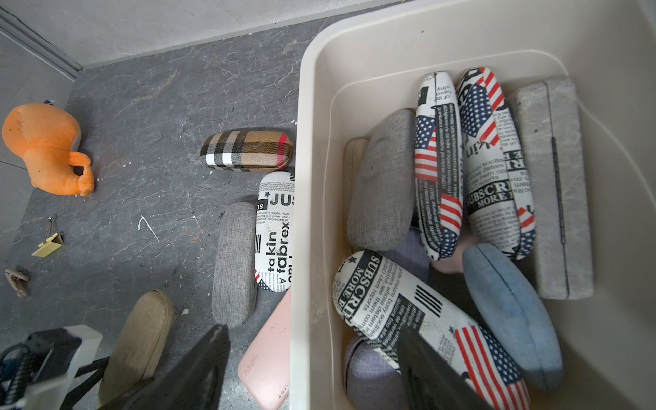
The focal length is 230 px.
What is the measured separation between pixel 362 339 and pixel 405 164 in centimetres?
14.7

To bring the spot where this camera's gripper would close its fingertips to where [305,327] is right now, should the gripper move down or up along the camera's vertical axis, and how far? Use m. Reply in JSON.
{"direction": "down", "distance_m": 0.019}

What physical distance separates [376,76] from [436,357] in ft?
0.74

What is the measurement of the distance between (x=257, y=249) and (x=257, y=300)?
7.5 cm

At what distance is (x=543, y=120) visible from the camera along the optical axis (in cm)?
17.6

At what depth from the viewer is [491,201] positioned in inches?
7.04

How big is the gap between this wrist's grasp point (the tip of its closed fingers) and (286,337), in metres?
0.21

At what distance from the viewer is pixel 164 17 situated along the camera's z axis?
1.634 ft

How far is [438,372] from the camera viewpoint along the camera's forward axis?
0.223ft

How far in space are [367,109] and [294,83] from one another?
0.678ft

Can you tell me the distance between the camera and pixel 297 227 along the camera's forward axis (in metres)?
0.16

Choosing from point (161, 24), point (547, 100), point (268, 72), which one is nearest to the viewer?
point (547, 100)

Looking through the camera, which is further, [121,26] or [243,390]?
[121,26]

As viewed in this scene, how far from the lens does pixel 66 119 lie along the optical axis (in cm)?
49.0

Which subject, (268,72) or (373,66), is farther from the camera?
(268,72)

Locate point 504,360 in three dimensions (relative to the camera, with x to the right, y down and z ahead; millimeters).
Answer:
(139, 107, 169)

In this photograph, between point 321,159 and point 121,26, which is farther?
point 121,26

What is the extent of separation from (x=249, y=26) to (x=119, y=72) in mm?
351

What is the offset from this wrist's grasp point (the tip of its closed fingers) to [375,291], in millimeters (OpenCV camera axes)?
(44, 9, 75)

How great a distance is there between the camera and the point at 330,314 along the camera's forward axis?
0.581 ft

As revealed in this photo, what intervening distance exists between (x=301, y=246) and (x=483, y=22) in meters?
0.22

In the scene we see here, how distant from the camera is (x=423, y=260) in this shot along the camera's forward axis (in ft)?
0.73

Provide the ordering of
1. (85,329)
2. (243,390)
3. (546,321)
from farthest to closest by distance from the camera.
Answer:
(243,390) → (85,329) → (546,321)

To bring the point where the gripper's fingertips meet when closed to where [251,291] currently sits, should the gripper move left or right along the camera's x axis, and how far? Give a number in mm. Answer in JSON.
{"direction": "left", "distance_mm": 86}

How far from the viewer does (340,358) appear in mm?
189

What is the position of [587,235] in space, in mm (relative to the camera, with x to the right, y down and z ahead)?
(202, 21, 170)

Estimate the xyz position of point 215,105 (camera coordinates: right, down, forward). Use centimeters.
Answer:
(-19.7, -18.2, 44.9)
